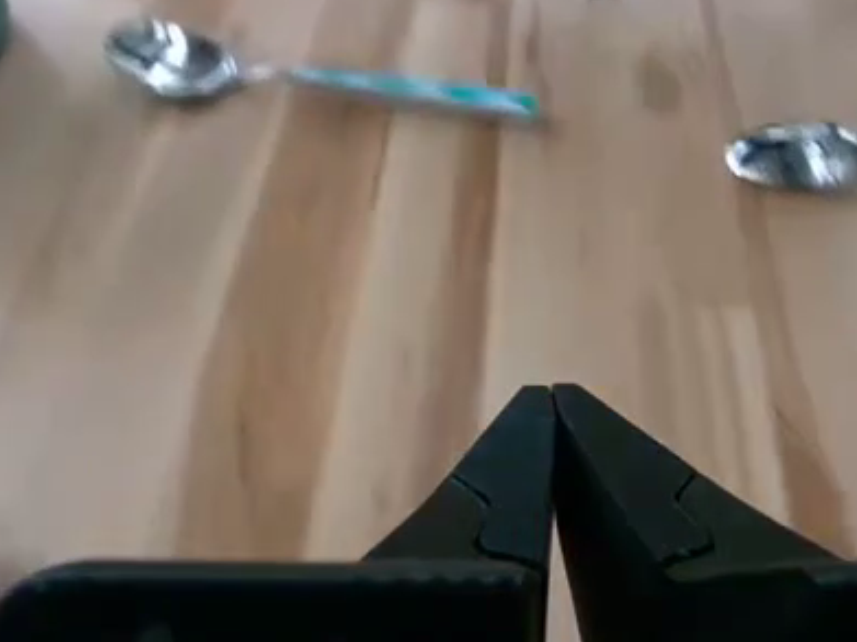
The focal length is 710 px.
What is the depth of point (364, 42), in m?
0.314
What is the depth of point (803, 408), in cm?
21.3
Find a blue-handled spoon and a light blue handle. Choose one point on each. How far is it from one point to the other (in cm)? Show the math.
Blue-handled spoon: at (183, 66), depth ≈ 28.5 cm
Light blue handle: at (489, 101), depth ≈ 27.9 cm
Gap in the image plane ≈ 12.5 cm
Depth gap = 28.5 − 27.9 = 0.6 cm
Total distance = √(gap in the image plane² + depth gap²) = √(12.5² + 0.6²) = 12.5 cm
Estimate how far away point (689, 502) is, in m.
0.068
